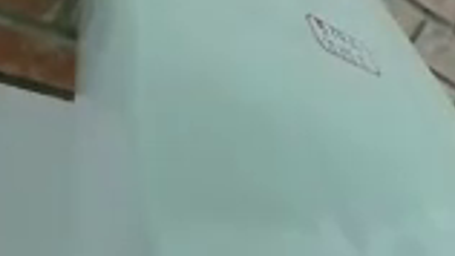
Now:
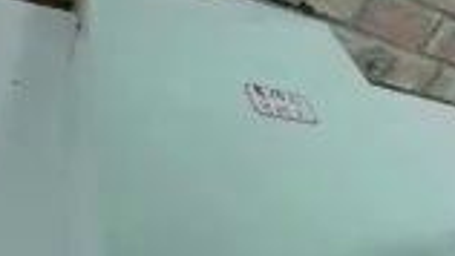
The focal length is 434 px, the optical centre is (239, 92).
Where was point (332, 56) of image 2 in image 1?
hidden
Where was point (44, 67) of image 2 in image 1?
out of view
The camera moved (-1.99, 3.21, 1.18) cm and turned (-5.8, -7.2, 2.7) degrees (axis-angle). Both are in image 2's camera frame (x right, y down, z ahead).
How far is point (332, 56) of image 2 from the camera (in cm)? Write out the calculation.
Same point in image 1: hidden, so can't triangulate
Depth by eye ≈ 36.7 cm
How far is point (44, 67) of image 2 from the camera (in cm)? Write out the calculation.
Same point in image 1: out of view, so can't triangulate
Depth by eye ≈ 28.5 cm
